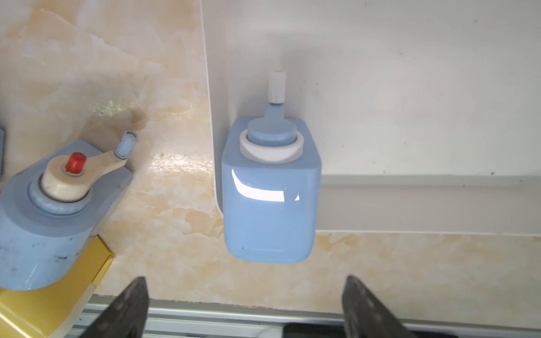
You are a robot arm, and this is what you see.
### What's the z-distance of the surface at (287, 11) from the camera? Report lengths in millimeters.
about 164 millimeters

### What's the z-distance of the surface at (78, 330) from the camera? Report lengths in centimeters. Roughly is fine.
about 31 centimeters

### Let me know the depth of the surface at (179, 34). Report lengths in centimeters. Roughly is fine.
about 17 centimeters

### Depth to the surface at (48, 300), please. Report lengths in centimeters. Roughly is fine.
about 19 centimeters

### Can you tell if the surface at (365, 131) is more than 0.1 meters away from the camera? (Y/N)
Y

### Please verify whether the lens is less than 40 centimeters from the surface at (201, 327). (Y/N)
Y

